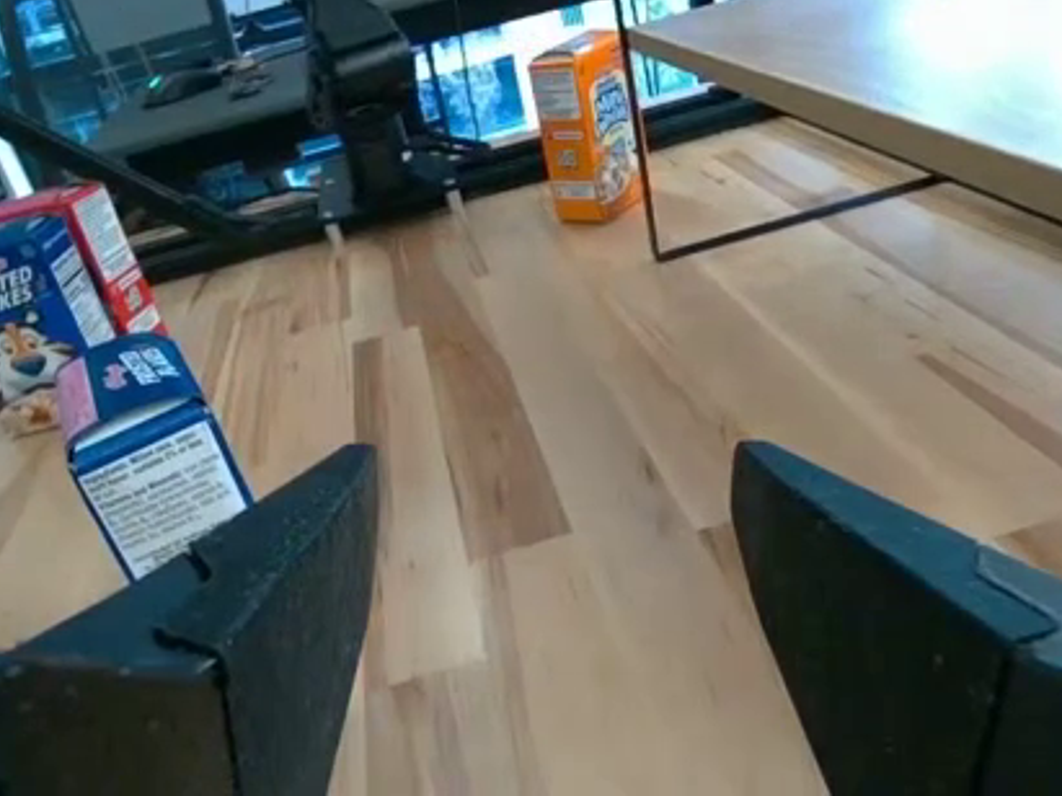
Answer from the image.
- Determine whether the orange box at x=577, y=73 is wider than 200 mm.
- Nope
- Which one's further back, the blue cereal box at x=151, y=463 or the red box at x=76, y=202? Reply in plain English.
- Between the blue cereal box at x=151, y=463 and the red box at x=76, y=202, the object deeper in the scene is the red box.
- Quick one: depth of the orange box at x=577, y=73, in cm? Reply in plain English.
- The distance from the camera to the orange box at x=577, y=73 is 57.3 cm.
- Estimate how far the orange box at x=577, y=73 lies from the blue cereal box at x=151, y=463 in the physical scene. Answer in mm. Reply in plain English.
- Going straight from the blue cereal box at x=151, y=463 to the orange box at x=577, y=73 covers 430 mm.
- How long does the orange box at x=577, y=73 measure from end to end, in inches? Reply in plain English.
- At its longest, the orange box at x=577, y=73 measures roughly 5.1 in.
